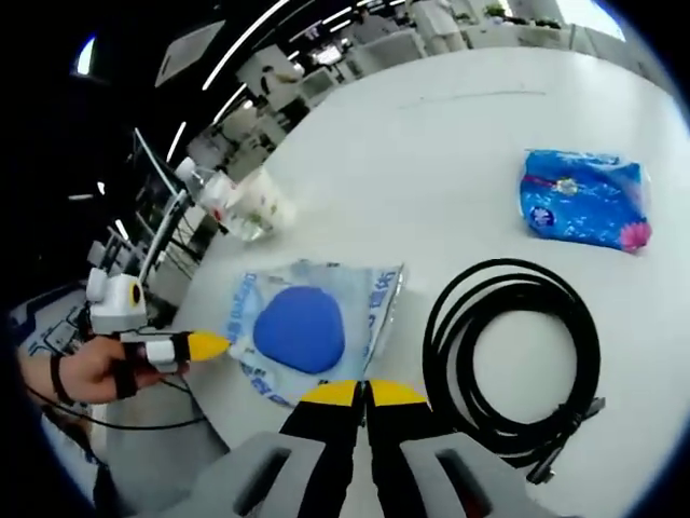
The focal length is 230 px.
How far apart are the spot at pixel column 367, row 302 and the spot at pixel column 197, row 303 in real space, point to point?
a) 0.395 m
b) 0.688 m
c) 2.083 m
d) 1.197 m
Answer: a
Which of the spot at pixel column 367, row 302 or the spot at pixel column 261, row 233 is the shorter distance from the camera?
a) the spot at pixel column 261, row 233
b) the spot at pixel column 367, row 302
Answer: b
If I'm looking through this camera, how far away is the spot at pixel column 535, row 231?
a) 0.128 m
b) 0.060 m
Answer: a
